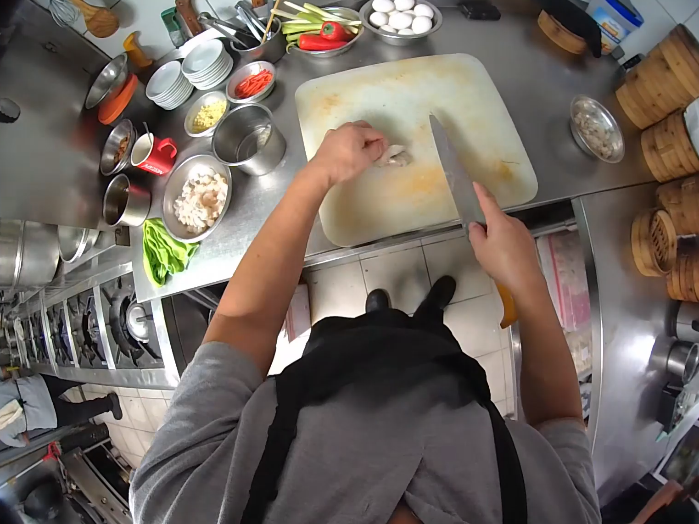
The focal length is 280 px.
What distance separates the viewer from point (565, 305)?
62.9 centimetres

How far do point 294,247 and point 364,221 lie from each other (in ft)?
0.477

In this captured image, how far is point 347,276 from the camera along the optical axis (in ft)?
4.370

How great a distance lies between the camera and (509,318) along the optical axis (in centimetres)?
34.3

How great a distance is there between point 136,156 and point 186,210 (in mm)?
197

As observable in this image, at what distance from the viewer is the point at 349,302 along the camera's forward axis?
4.333ft

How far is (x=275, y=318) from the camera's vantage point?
1.032 ft

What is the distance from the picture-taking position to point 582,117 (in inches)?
16.49

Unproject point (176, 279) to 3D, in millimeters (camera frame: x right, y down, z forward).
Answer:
(-371, 37, 524)

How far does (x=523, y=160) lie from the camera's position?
1.373 ft

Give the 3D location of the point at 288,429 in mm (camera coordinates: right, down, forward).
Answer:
(-51, 133, 195)

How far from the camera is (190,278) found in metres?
0.519

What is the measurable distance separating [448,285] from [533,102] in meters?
0.941

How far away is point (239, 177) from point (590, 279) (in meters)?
0.770

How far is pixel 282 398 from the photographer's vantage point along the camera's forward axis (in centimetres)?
23.1

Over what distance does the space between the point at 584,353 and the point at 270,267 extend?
3.024ft

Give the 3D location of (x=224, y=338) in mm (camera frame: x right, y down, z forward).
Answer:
(-136, 82, 278)

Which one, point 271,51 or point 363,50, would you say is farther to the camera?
point 363,50

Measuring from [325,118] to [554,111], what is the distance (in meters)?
0.564
